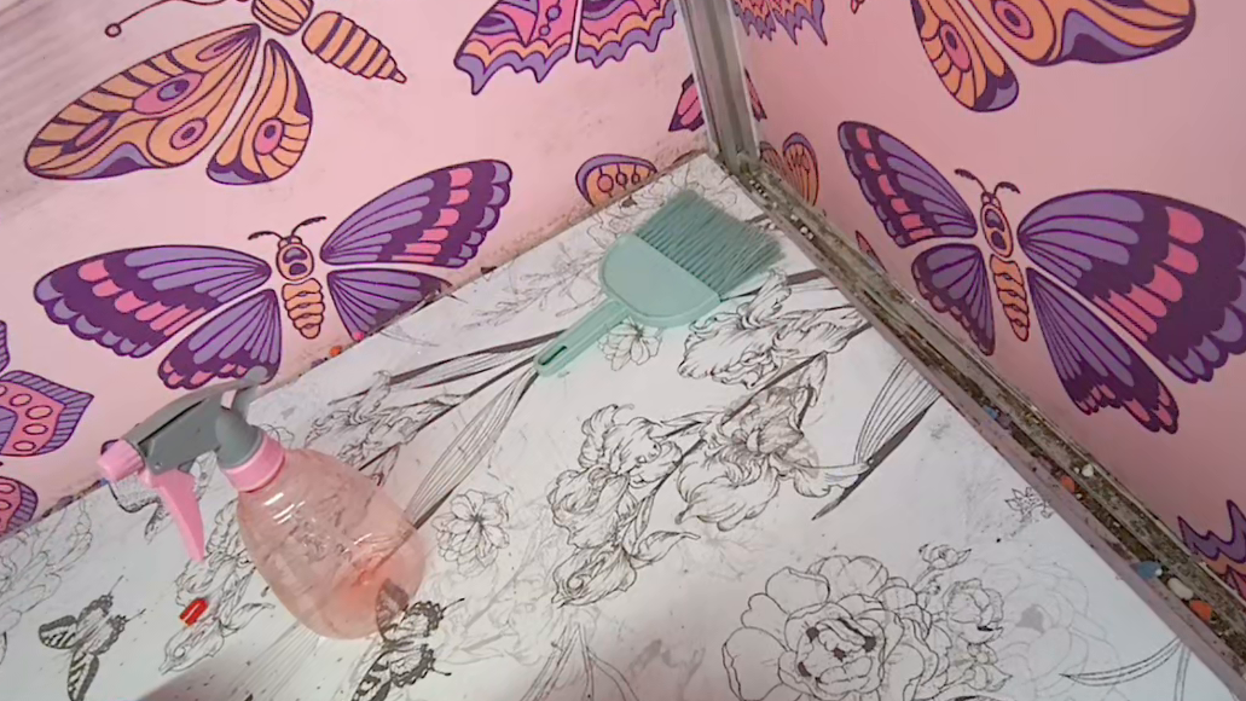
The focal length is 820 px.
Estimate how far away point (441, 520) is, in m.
0.552
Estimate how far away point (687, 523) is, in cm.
48.9
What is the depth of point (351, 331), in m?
0.741
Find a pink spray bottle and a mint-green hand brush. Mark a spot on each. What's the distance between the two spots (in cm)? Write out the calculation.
Pink spray bottle: pixel (338, 550), depth ~ 46.5 cm
Mint-green hand brush: pixel (693, 253), depth ~ 63.0 cm
Offset across the image ~ 28.4 cm
Depth offset = 63.0 - 46.5 = 16.5 cm
Straight-line distance = sqrt(offset across the image**2 + depth offset**2) = sqrt(28.4**2 + 16.5**2) = 32.8 cm
